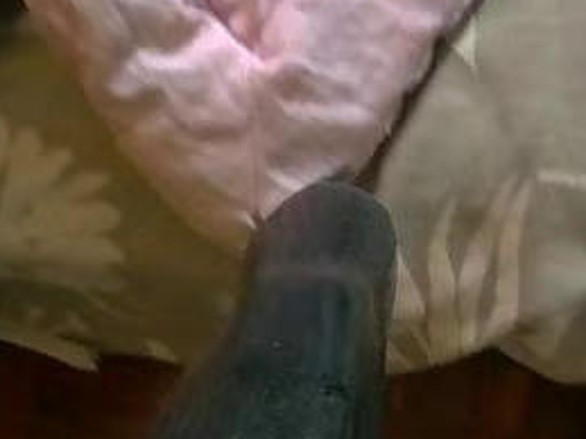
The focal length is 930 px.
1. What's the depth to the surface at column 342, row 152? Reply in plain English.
The surface at column 342, row 152 appears at a camera distance of 0.269m.
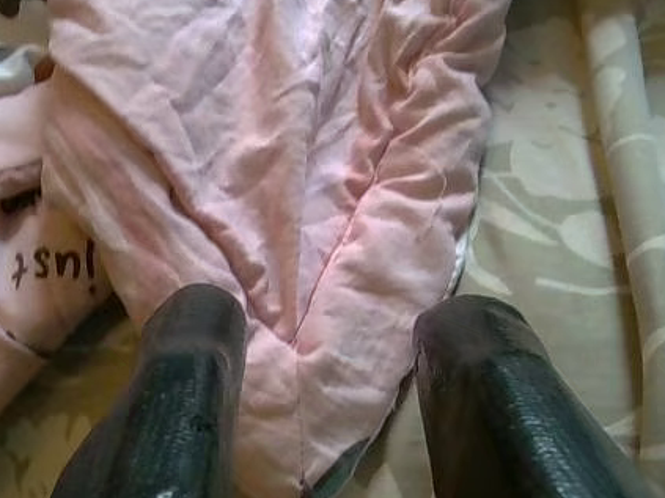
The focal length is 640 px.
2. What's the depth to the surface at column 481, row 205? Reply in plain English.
The surface at column 481, row 205 appears at a camera distance of 0.297m.
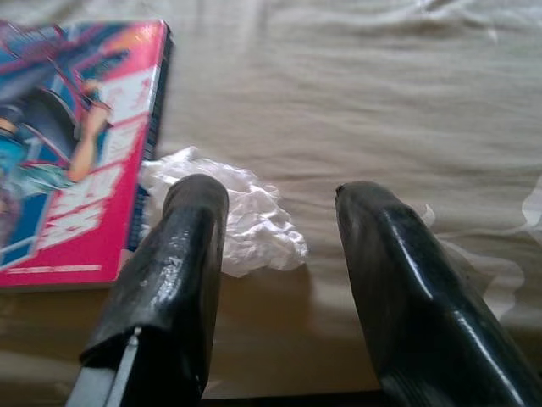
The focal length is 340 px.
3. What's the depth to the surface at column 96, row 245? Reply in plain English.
The surface at column 96, row 245 appears at a camera distance of 0.177m.
